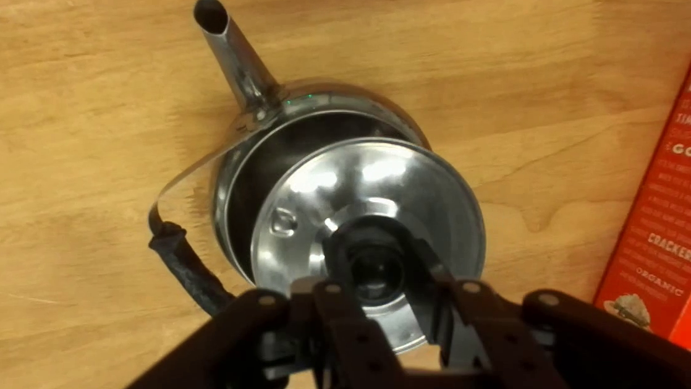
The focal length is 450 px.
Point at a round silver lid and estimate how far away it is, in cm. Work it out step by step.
Position in the image: (371, 175)
Opposite edges: (257, 221), (477, 202)
Size in the image = sqrt((477 - 257)^2 + (221 - 202)^2) = 221 px
Physical size: about 8.4 cm
Depth = focal length * physical size / size in the image = 450 * 8.4 / 221 = 17.1 cm
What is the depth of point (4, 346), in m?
0.29
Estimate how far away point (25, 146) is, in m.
0.25
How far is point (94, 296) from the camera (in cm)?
28.7
